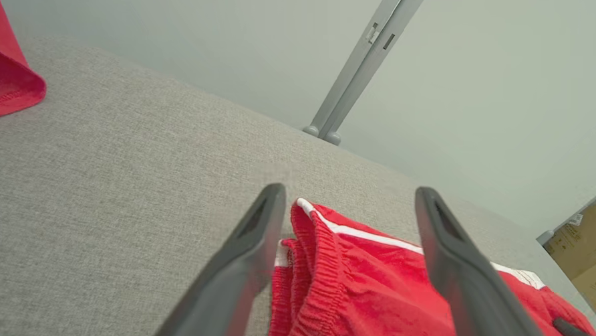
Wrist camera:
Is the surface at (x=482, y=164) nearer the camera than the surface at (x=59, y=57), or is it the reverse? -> The surface at (x=59, y=57) is closer to the camera.
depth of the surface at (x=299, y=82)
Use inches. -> Approximately 25.2 inches.
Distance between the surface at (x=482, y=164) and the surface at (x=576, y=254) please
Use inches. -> My estimate is 20.4 inches.
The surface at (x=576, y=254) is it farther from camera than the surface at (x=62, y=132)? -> Yep
